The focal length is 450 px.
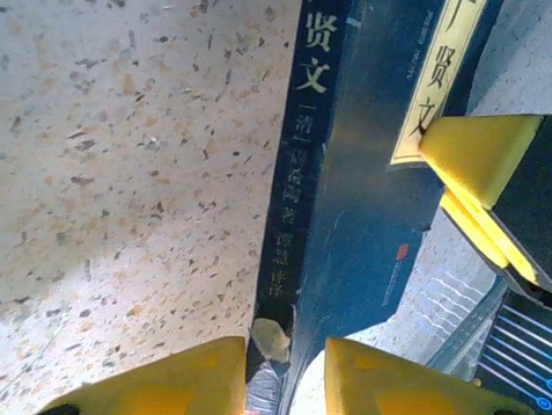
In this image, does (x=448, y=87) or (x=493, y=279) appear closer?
(x=448, y=87)

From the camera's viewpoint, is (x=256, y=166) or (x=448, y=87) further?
(x=448, y=87)

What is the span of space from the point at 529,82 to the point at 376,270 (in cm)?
17.4

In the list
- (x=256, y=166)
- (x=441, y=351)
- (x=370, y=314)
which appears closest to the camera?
(x=256, y=166)

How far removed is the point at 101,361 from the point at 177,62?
76mm

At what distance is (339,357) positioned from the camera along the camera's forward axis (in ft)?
0.262

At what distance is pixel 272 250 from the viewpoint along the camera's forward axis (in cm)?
9.6

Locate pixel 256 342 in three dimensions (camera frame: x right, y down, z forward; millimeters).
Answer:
(-4, 29, 97)

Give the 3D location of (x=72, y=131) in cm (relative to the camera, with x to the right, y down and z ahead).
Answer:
(-3.8, -1.4, 8.3)

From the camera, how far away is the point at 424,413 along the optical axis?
0.072 metres

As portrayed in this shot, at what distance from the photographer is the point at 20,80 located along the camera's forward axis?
0.073 meters

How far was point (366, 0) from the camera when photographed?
0.310 ft

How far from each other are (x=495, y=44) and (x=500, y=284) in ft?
1.197

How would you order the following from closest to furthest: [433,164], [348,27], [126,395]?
[126,395] → [348,27] → [433,164]

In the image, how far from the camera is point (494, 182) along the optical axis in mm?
143

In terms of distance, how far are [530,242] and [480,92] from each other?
10.6 cm

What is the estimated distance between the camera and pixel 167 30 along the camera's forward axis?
88 millimetres

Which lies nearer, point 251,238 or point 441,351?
point 251,238

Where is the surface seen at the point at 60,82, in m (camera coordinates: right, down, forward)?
(-0.038, -0.022, 0.078)

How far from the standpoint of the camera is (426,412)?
0.235 feet

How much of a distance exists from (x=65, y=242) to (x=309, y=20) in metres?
0.067

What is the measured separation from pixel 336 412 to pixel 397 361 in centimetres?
1.4

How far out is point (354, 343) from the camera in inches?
3.36
